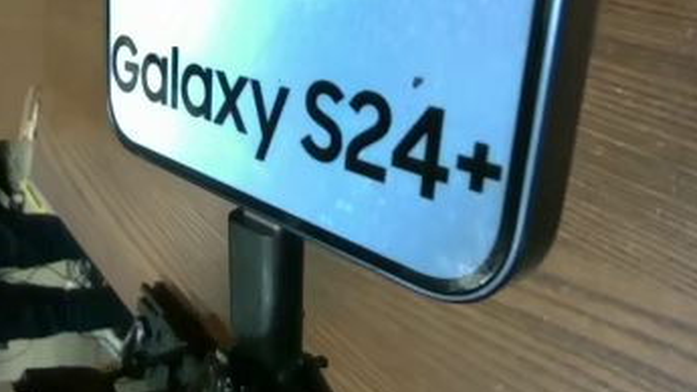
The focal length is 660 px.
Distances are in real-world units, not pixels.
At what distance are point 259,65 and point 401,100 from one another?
0.019 meters

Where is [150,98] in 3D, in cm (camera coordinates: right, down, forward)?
(-2.7, -1.3, 8.7)

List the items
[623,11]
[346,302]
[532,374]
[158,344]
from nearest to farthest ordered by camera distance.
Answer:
[623,11] → [532,374] → [346,302] → [158,344]

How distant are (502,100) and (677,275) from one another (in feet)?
0.805

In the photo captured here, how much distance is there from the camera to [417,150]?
0.064m

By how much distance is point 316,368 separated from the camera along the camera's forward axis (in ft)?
0.288

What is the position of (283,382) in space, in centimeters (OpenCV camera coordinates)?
(-0.8, 2.3, 8.2)

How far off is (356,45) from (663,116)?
0.242 m

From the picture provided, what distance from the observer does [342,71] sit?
67 mm

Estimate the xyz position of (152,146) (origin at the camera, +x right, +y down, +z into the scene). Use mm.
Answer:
(-28, -7, 90)

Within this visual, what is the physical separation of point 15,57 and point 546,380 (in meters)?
0.786

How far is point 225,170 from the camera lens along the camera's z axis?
82 millimetres

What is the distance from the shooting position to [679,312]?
10.72 inches

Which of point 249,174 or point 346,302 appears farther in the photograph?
point 346,302

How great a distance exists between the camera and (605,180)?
0.292 metres

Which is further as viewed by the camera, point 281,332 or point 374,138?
point 281,332

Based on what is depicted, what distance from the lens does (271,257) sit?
8.4cm

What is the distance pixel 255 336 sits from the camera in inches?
3.44

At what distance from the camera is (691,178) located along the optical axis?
267 millimetres

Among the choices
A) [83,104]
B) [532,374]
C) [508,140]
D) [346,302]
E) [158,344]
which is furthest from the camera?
[83,104]

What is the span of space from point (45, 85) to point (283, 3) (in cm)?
86.7

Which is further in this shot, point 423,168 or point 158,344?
point 158,344
